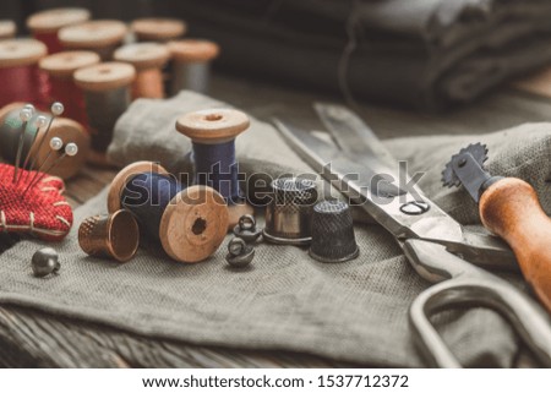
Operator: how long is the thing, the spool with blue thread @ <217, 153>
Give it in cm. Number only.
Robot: 4.4
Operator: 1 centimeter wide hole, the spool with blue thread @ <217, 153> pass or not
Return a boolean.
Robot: false
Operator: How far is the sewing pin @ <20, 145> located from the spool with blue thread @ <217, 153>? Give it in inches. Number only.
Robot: 2.9
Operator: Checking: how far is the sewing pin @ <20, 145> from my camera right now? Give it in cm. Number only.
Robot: 43.1
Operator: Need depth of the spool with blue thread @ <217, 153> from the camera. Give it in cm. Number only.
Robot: 43.5
